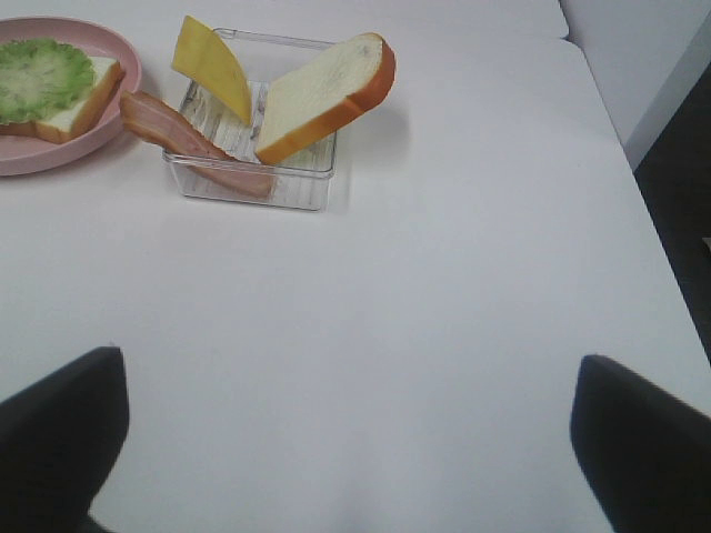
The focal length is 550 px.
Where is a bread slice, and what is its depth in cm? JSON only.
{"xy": [349, 78], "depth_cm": 44.4}
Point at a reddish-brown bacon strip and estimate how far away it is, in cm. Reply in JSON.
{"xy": [153, 121], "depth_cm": 41.5}
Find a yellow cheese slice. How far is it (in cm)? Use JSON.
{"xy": [203, 58], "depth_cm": 49.1}
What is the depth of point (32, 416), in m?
0.086
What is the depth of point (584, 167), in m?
0.521
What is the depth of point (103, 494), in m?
0.313
